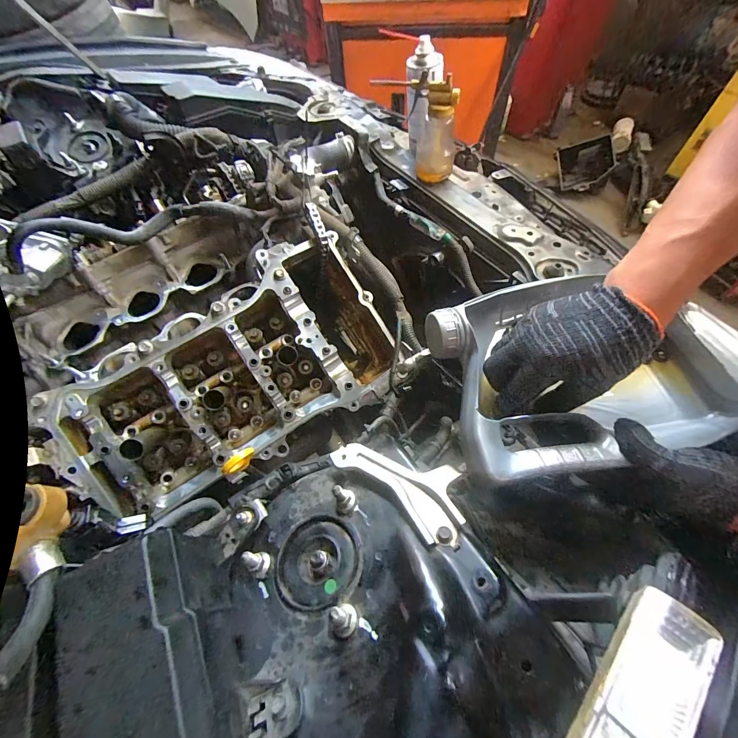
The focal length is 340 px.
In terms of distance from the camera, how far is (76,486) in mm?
418

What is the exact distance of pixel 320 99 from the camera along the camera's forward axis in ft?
2.750

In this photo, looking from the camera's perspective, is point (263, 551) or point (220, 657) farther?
point (263, 551)

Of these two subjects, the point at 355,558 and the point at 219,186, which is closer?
the point at 355,558

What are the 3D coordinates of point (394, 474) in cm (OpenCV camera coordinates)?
(2.5, 10.3, 33.6)

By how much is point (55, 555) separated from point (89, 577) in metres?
0.041

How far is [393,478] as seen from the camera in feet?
1.097

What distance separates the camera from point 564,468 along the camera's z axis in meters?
0.302

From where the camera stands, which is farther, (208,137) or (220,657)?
(208,137)

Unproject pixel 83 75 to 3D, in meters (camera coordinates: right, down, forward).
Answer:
(-0.617, -0.632, 0.743)

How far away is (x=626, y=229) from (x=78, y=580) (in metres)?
2.103

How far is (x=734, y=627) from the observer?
26.5cm

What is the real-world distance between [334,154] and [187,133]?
280 mm

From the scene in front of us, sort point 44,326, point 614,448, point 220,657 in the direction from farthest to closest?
point 44,326
point 614,448
point 220,657

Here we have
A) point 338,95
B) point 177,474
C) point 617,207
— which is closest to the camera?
point 177,474

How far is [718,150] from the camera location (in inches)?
10.81

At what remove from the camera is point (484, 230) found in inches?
23.06

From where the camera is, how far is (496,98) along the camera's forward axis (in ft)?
4.852

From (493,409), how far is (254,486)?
0.274 meters

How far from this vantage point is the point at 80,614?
0.678 ft

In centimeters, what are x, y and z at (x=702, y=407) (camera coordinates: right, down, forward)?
(37.0, 4.3, 38.3)

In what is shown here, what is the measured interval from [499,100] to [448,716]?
1.984m

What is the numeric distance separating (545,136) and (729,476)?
97.85 inches
